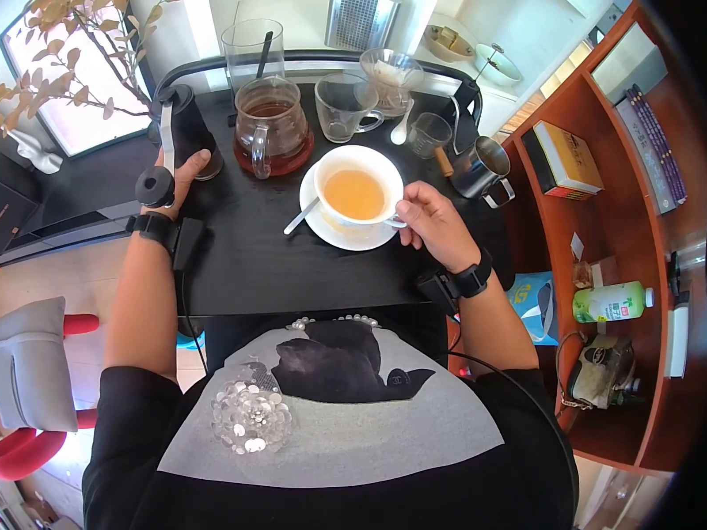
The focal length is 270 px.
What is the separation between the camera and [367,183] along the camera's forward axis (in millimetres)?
303

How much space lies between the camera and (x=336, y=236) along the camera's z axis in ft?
1.15

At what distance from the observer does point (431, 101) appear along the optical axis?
1.513ft

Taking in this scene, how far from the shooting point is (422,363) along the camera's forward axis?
0.23m

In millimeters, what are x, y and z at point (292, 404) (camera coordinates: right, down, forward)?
(-45, 112, 194)

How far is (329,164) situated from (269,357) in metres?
0.22

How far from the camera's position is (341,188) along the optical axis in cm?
30.3

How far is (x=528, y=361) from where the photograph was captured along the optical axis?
29.7 cm

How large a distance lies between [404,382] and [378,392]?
0.02 m

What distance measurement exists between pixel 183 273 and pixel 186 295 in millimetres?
32

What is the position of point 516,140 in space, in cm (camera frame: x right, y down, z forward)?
(46.4, -33.3, 59.4)

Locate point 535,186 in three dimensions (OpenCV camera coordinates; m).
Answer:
(0.489, -0.202, 0.578)

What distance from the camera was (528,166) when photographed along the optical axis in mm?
586

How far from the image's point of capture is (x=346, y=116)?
0.33 meters

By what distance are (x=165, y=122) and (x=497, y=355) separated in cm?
45.0

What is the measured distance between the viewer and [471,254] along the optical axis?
0.30 m

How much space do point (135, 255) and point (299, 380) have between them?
0.22 meters
